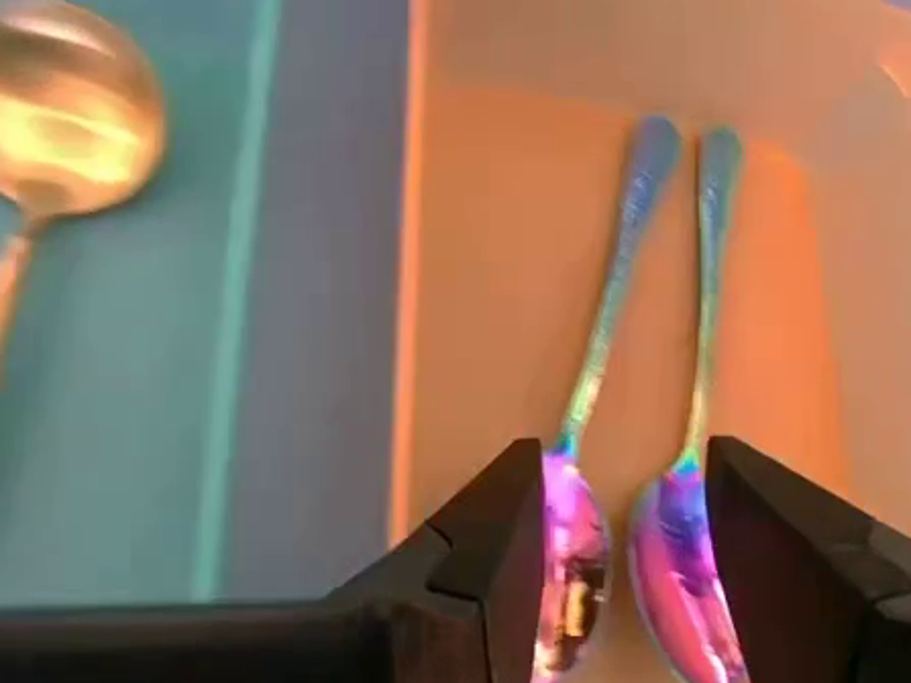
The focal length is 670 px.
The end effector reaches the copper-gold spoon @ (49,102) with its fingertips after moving 13.6 cm left, 6.0 cm up and 8.1 cm forward.
